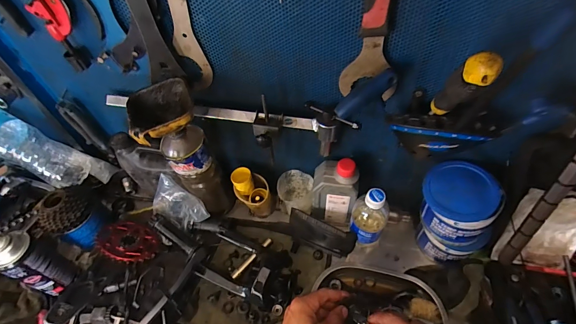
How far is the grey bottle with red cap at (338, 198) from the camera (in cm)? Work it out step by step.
Edges: (344, 158), (336, 227)
Physical size ≈ 13.1 cm
Size in the image = √((344 − 336)² + (227 − 158)²) = 69 px
Focal length ≈ 310 px
Depth = focal length × physical size / size in the image = 310 × 13.1 / 69 = 58.9 cm
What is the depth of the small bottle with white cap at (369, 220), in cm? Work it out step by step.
Edges: (374, 187), (365, 245)
Physical size ≈ 10.5 cm
Size in the image = √((374 − 365)² + (245 − 187)²) = 59 px
Depth = focal length × physical size / size in the image = 310 × 10.5 / 59 = 55.2 cm
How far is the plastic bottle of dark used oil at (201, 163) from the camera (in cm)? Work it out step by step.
Edges: (180, 129), (219, 214)
Physical size ≈ 17.7 cm
Size in the image = √((219 − 180)² + (214 − 129)²) = 94 px
Depth = focal length × physical size / size in the image = 310 × 17.7 / 94 = 58.4 cm
